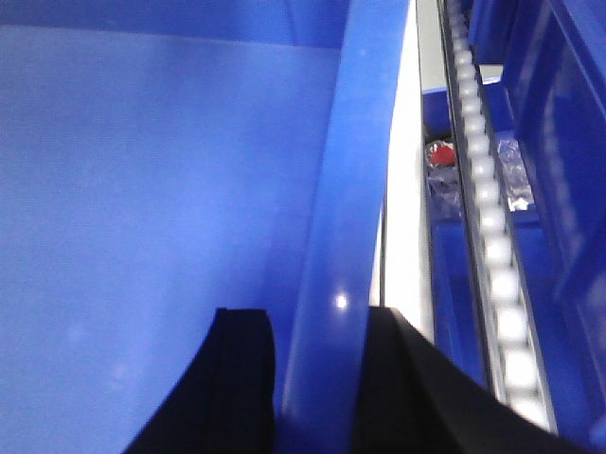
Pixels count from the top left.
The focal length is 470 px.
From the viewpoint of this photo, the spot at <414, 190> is 429 mm away.
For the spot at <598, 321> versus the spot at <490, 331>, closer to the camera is the spot at <598, 321>.
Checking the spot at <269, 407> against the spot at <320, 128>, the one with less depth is the spot at <269, 407>.
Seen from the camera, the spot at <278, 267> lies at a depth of 263 mm.
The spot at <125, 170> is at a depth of 290 mm.
